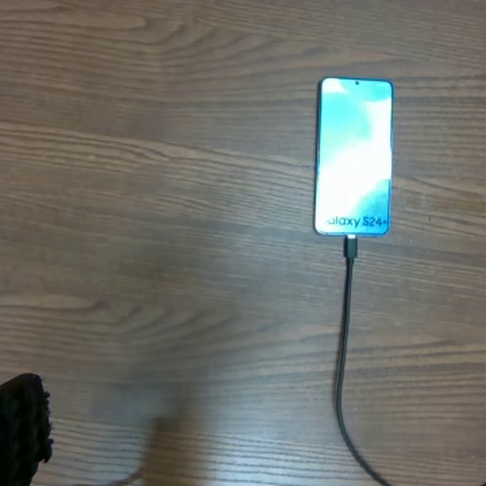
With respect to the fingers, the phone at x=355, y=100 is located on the right.
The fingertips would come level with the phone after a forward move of 39 centimeters.
